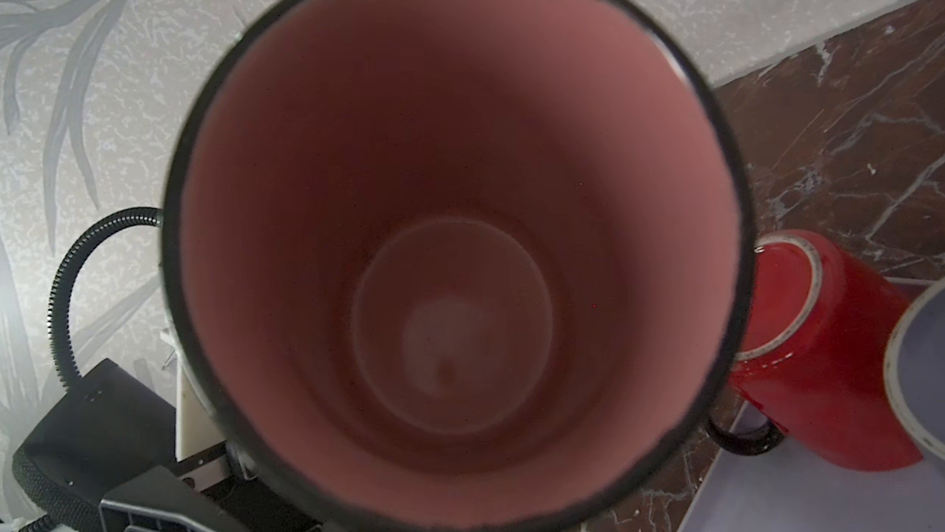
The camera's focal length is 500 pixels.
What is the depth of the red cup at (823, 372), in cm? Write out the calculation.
True size: about 9.7 cm
Edges: (813, 449), (840, 249)
Size in pixels = sqrt((840 - 813)^2 + (449 - 249)^2) = 202 px
Depth = focal length * true size / size in pixels = 500 * 9.7 / 202 = 24.0 cm
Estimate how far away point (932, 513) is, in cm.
21.7
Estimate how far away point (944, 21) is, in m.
0.362
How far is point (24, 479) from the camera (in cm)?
24.1
